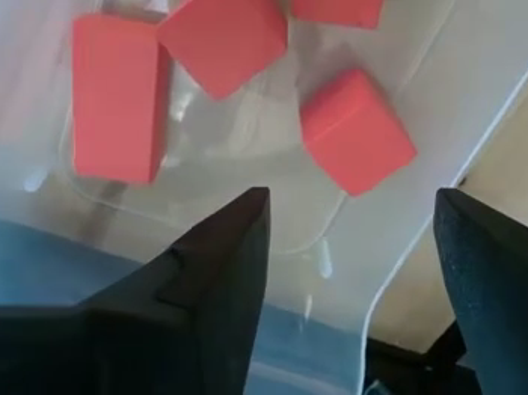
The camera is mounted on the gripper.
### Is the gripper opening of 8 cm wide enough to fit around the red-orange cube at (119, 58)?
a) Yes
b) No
a

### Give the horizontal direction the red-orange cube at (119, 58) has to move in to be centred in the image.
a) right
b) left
a

